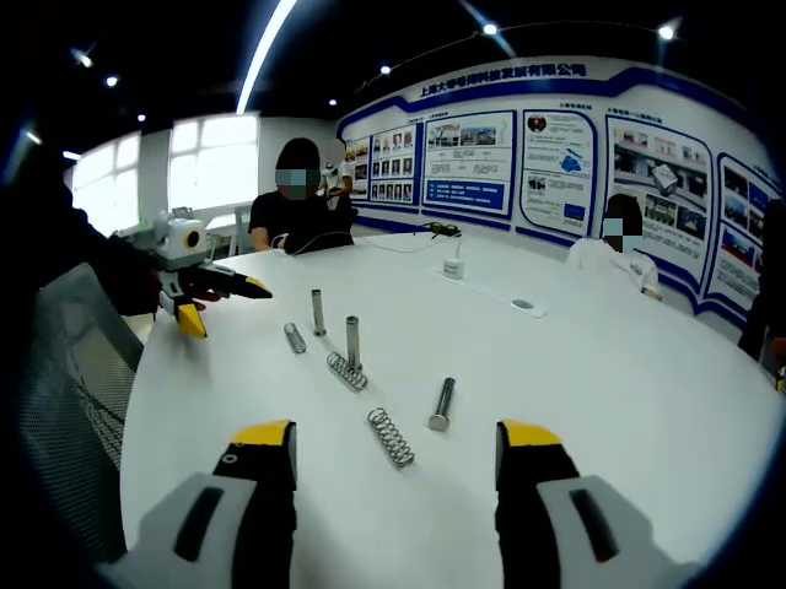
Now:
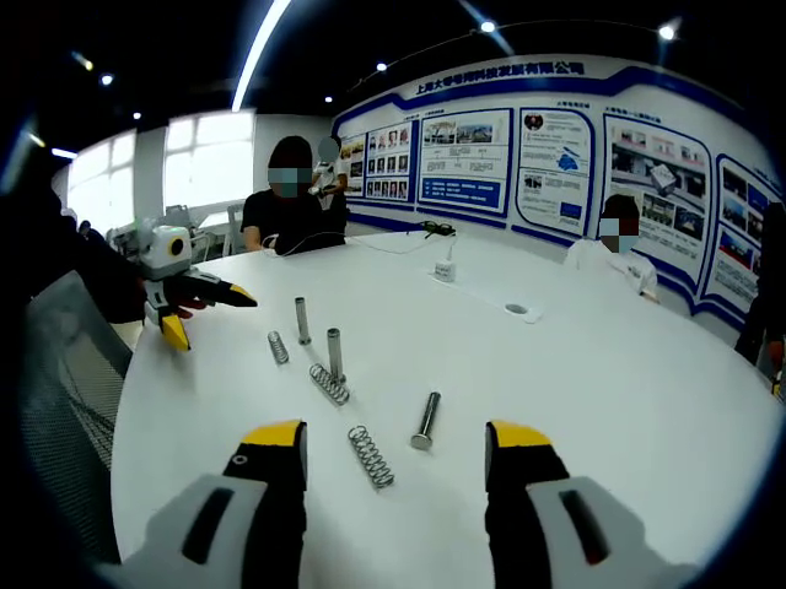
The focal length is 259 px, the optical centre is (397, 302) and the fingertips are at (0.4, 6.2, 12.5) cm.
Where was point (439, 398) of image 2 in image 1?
[453, 383]
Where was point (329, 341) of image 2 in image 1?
[348, 329]
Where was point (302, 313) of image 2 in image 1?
[318, 305]
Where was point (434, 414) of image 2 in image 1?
[449, 397]
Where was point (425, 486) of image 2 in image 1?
[443, 466]
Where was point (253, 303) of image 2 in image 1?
[269, 295]
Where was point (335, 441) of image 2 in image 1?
[355, 424]
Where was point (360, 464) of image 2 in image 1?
[380, 445]
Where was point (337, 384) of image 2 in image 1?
[354, 371]
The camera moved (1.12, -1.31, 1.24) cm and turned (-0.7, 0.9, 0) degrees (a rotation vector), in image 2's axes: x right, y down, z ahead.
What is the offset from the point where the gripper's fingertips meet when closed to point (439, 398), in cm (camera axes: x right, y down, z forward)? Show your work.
Match in image 1: (453, 383)
Lens distortion: small
Without the rotation = (453, 383) rotated by (0.7, -0.9, 0) degrees = (449, 379)
Disparity in y = 379 - 398 = -19 px
Pixels from centre = 379 - 302 = 77 px
Depth = (focal length * move down - pixels from centre * move ahead) / disparity = (259 * (-1.31) - 77 * 1.24) / (-19) = (-339.29 - 95.48) / (-19) = -434.77 / (-19) = 22.9 cm
Right of the camera ~ 3.9 cm
Down from the camera ~ 8.9 cm
From the fingertips = (right, down, depth) - fingertips = (3.9, 8.9, 22.9) - (0.4, 6.2, 12.5) = (3.5, 2.7, 10.4) cm
Between the fingers? no
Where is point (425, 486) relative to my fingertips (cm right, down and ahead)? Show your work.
Match in image 1: (443, 466)
Lens distortion: too large to triangulate
Depth ~ 14.6 cm
Right of the camera ~ 2.0 cm
Down from the camera ~ 12.7 cm
From the fingertips = (right, down, depth) - fingertips = (2.0, 12.7, 14.6) - (0.4, 6.2, 12.5) = (1.6, 6.5, 2.1) cm
Between the fingers? no
